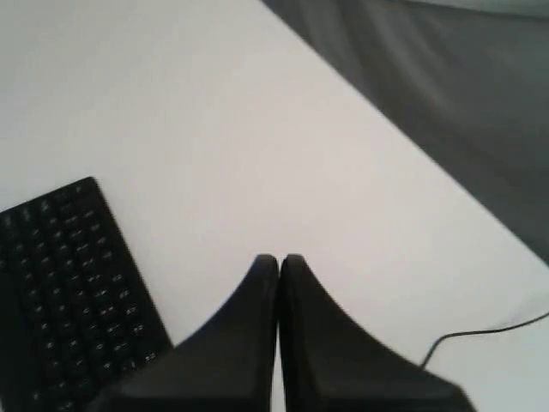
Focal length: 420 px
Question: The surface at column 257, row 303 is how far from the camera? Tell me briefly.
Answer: Somewhere near 8.6 cm.

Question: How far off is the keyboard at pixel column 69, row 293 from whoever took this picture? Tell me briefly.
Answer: Around 41.2 cm.

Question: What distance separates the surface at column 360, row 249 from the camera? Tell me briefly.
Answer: Maybe 48.6 cm.

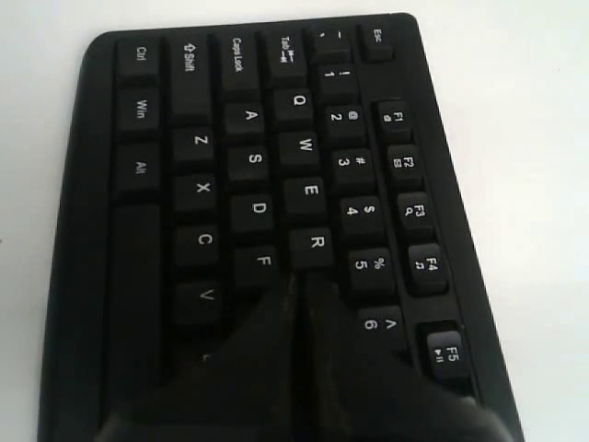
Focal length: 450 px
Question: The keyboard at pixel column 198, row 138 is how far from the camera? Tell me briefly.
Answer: Somewhere near 16.5 cm.

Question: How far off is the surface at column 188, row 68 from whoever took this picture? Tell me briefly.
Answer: Around 17.6 cm.

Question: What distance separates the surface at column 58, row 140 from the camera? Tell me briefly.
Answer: Maybe 18.2 cm.

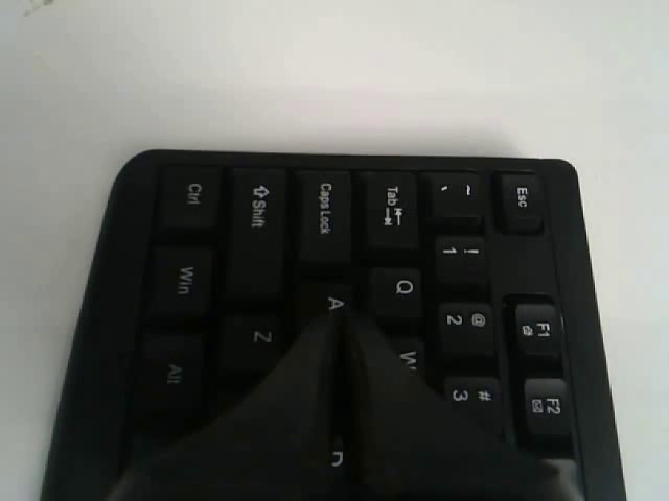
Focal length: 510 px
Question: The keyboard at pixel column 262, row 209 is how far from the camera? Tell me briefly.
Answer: Somewhere near 14.5 cm.

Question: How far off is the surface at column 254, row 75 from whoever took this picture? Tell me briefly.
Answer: Around 18.1 cm.

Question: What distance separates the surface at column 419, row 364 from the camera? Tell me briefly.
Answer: Maybe 13.3 cm.

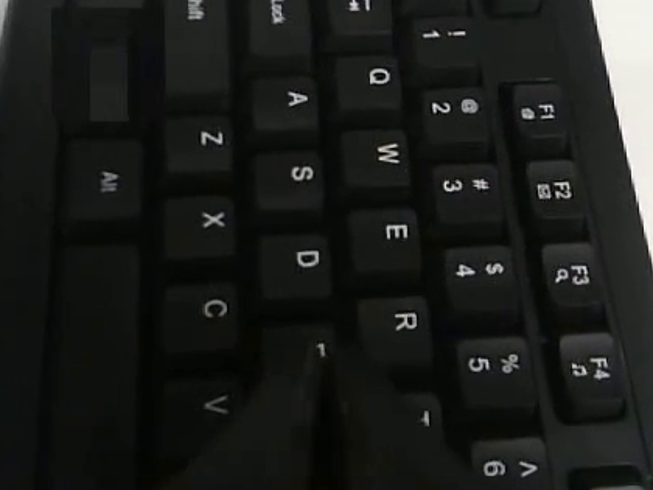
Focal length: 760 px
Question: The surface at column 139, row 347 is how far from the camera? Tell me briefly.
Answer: Somewhere near 14.8 cm.

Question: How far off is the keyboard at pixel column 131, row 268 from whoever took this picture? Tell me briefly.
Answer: Around 15.3 cm.

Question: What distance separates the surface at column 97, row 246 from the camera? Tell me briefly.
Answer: Maybe 15.6 cm.

